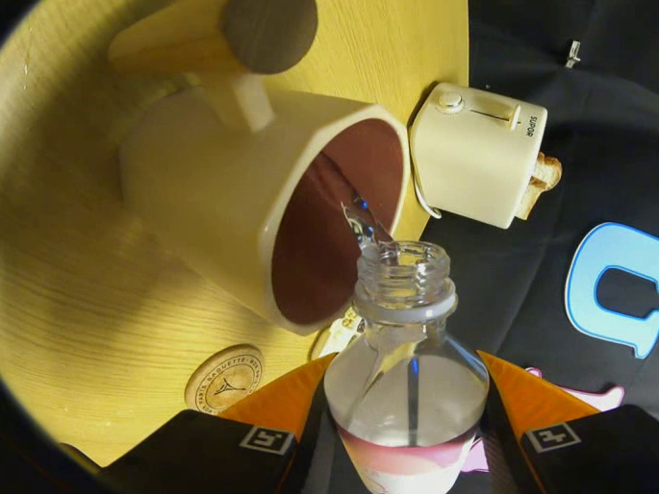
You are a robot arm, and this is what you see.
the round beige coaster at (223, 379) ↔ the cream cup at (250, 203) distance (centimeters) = 21.7
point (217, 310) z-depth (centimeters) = 20.6
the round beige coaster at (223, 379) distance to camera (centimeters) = 22.3
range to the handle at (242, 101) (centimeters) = 6.1
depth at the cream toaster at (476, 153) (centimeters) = 31.1
